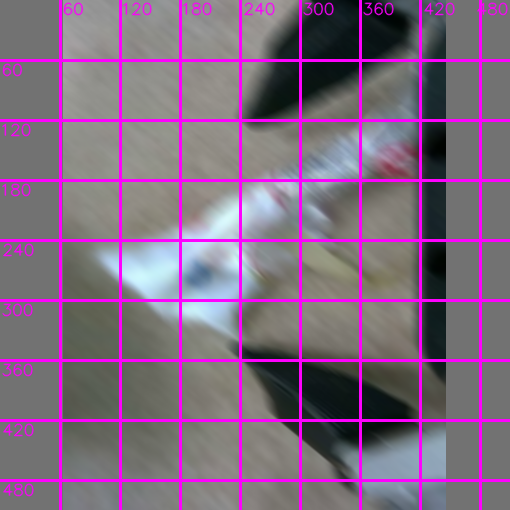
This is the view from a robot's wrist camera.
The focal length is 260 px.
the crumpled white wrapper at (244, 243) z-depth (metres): 0.11
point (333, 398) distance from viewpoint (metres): 0.08
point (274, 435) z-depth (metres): 0.12
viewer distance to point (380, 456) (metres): 0.06
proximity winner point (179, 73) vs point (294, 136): point (294, 136)
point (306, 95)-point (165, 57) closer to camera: point (306, 95)
